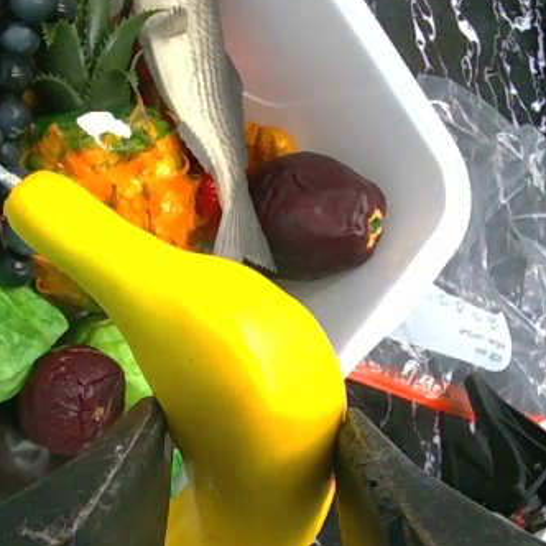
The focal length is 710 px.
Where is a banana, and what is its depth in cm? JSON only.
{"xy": [229, 342], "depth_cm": 12.1}
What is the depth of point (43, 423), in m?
0.313
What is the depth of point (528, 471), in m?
0.446
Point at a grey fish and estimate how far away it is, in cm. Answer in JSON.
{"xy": [185, 38], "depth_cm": 34.2}
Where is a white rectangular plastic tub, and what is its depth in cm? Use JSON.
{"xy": [329, 84], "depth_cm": 39.4}
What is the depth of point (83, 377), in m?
0.318
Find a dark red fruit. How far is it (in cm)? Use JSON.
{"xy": [73, 392], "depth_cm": 31.5}
